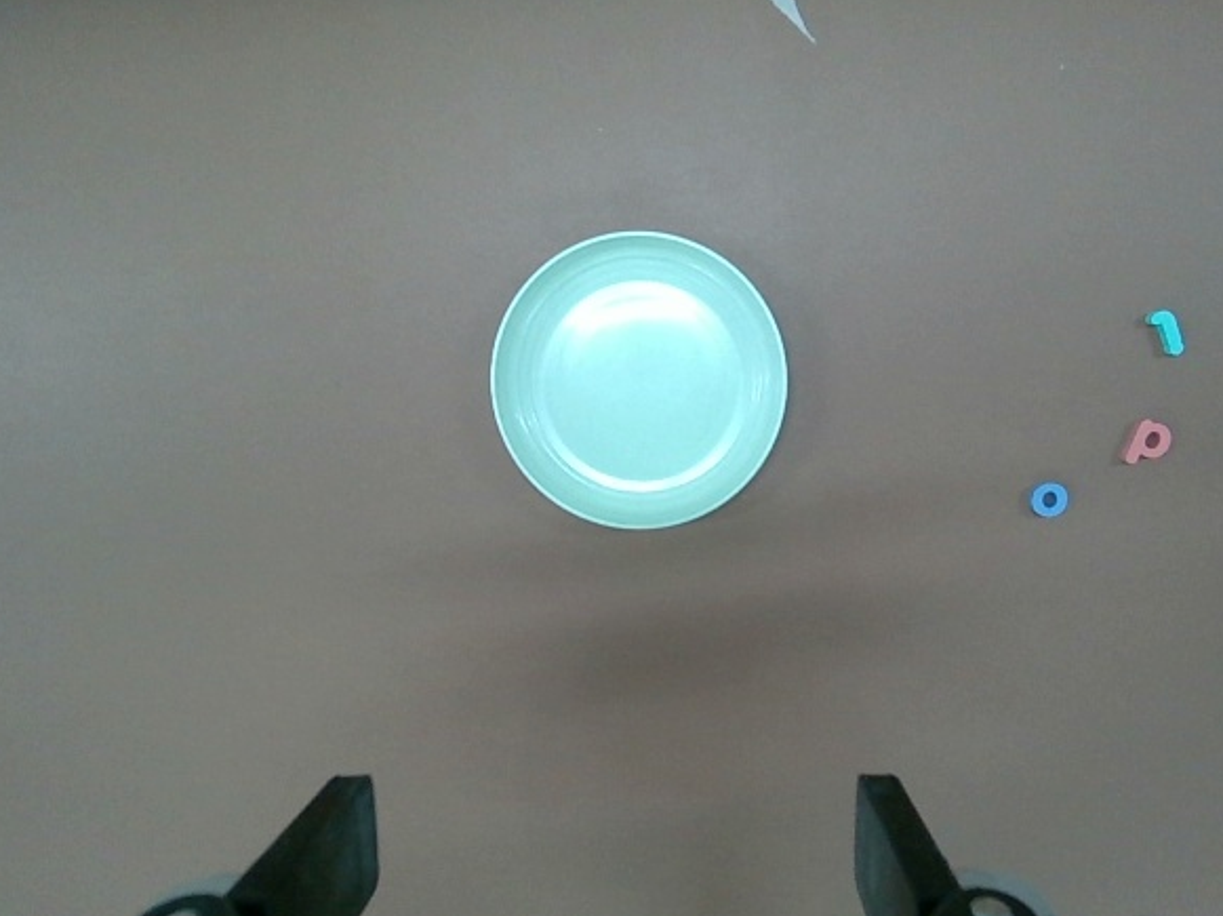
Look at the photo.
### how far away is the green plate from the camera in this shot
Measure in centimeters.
56.0 centimeters

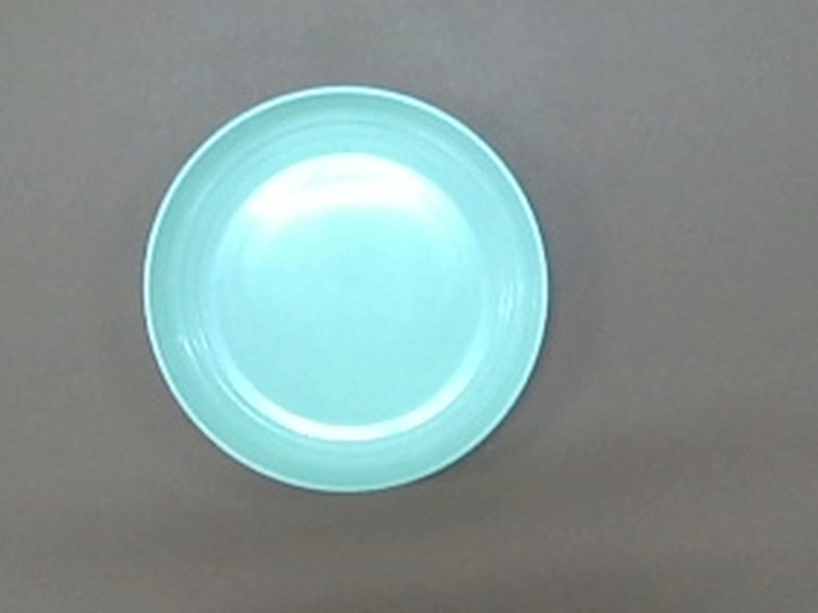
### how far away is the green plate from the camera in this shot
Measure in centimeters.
56.3 centimeters

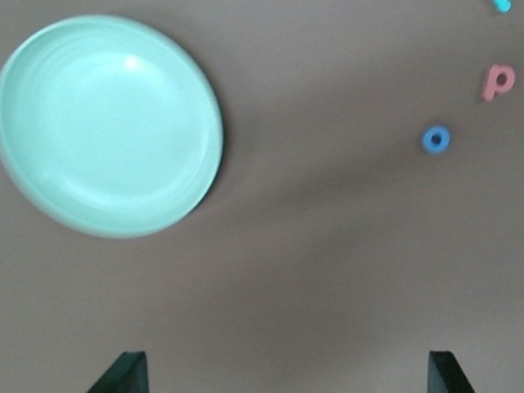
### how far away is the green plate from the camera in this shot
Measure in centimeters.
43.8 centimeters

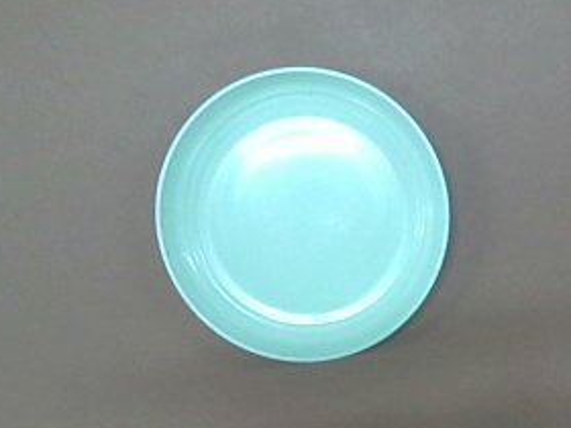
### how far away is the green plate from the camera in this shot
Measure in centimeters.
54.7 centimeters

